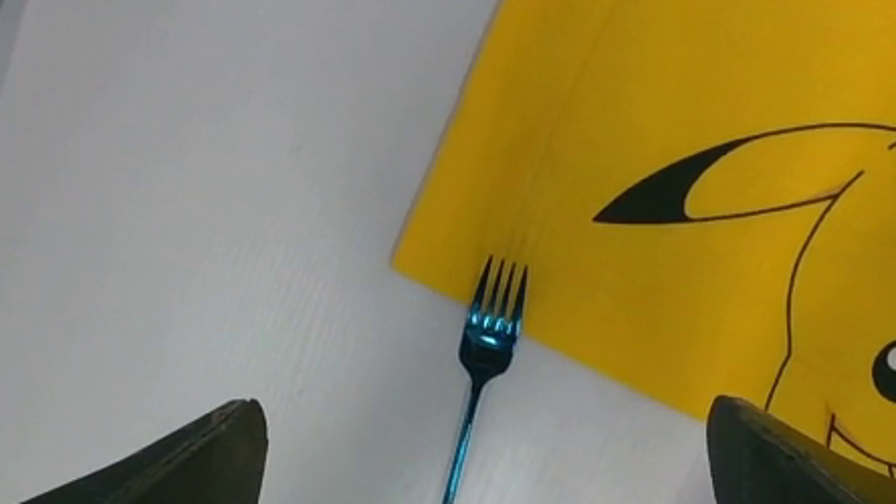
[request] If the image were rotated by four quarter turns, would the yellow placemat at x=743, y=25 sit on the right or left?
[reply] Right.
[request] If this picture were projected onto a translucent screen, which side would the yellow placemat at x=743, y=25 be on for someone watching from behind it: left or right?
[reply] Left.
